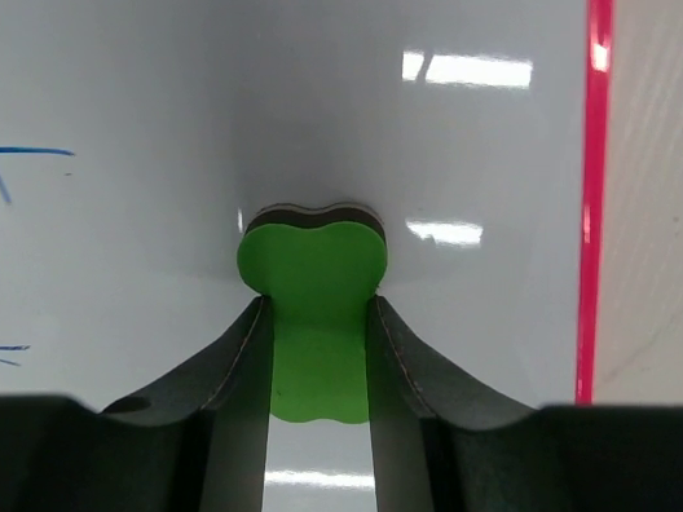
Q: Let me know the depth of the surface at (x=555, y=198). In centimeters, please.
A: 15.1 centimeters
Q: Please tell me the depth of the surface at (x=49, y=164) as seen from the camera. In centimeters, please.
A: 14.0 centimeters
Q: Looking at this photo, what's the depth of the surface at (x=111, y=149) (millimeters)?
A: 139 millimeters
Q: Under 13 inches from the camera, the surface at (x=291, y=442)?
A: Yes
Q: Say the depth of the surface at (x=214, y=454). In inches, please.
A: 2.4 inches
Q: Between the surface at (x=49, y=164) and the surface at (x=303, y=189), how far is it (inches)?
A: 2.9 inches
